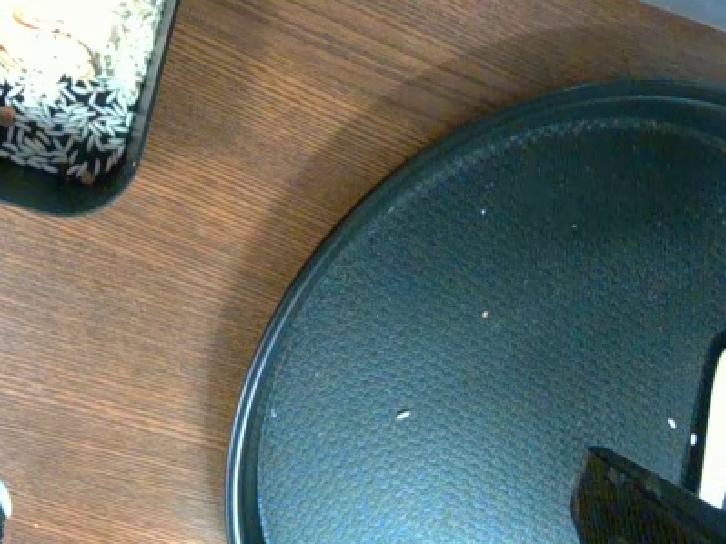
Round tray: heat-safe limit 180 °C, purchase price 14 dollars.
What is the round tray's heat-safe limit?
180 °C

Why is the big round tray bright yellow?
The big round tray isn't yellow; it's a dark, blackish colour.

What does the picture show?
A large dark round tray with a few stray white grains sits on a brown wood-grain surface, beside a black container holding many more rice-like grains.

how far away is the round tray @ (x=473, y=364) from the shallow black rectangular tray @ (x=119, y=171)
18.3 cm

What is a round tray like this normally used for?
It is normally used for carrying or serving food and drinks.

